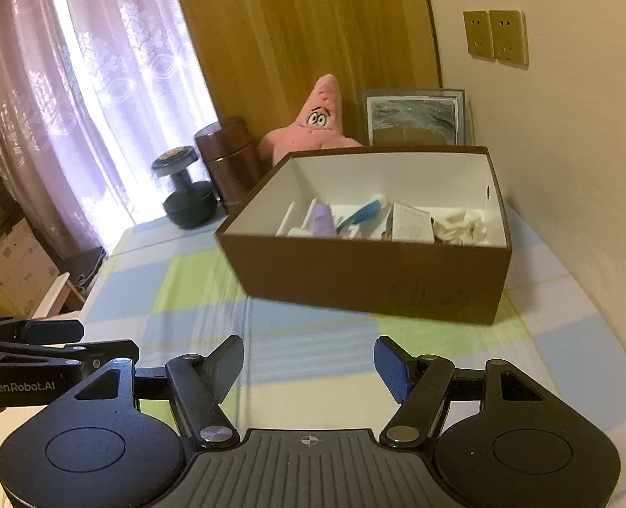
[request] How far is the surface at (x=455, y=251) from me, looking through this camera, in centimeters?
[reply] 27.4 centimeters
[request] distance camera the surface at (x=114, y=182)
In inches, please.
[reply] 57.9 inches
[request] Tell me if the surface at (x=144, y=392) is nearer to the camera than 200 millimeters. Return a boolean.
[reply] true
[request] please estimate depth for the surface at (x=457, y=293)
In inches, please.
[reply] 12.1 inches
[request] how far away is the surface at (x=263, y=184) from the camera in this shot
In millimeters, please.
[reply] 486 millimeters
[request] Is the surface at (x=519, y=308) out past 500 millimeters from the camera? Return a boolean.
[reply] false
